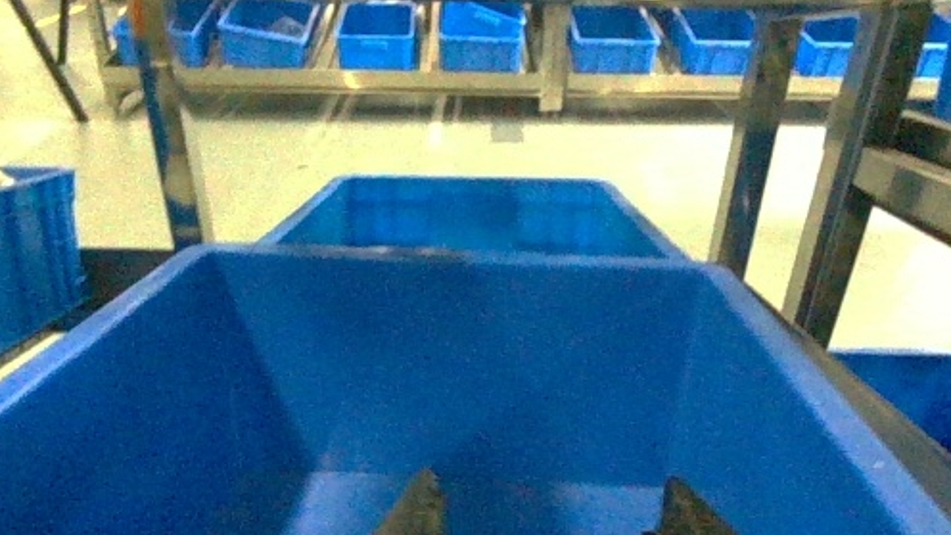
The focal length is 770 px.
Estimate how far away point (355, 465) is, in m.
0.56
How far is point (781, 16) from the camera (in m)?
0.77
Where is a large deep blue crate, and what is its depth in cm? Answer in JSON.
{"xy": [453, 213], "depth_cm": 90.6}
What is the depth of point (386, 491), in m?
0.54
